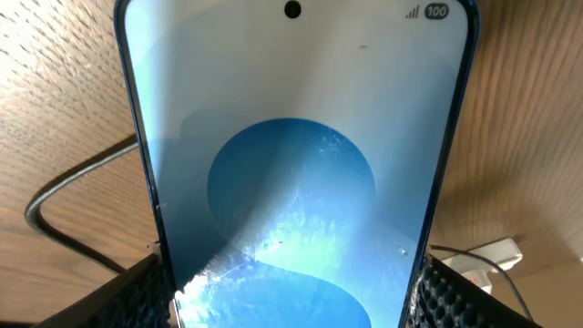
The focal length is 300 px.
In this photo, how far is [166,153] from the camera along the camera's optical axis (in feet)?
0.233

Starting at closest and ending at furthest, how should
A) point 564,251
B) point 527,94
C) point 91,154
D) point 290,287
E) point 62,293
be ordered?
1. point 290,287
2. point 91,154
3. point 527,94
4. point 62,293
5. point 564,251

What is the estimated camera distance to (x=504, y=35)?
0.437ft

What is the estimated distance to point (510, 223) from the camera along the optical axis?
0.362 m

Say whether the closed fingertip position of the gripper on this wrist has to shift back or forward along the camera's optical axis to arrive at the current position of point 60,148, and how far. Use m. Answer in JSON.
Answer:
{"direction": "forward", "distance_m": 0.041}

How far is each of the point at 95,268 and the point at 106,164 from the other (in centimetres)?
14.1

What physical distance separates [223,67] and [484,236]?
43.0 cm

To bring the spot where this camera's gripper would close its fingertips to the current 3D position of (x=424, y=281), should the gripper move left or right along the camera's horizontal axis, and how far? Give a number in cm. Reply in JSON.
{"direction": "right", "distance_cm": 4.0}

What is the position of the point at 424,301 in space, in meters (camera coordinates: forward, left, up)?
(0.087, -0.039, -0.041)

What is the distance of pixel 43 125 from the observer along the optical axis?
0.124m

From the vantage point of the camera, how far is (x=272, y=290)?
0.288ft

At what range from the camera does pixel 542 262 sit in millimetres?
628

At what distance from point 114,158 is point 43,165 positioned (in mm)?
33

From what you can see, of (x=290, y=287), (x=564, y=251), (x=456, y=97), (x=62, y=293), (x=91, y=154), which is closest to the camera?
(x=456, y=97)

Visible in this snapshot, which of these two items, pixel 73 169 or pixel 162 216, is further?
pixel 73 169

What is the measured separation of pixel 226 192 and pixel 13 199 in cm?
15.7

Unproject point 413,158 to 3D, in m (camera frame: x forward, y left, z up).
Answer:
(0.070, -0.028, 0.001)

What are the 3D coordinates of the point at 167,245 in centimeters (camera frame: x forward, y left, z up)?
(8.3, 3.6, -2.3)

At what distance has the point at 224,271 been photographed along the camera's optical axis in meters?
0.085

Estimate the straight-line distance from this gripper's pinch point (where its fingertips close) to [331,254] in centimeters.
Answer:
2.0

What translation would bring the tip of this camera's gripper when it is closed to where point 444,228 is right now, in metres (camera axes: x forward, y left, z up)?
(0.230, -0.167, -0.037)

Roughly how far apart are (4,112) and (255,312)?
12.5 centimetres

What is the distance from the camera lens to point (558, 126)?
20.3cm

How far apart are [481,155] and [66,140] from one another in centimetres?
25.4

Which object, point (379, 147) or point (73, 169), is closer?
point (379, 147)

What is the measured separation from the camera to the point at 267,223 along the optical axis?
78 millimetres
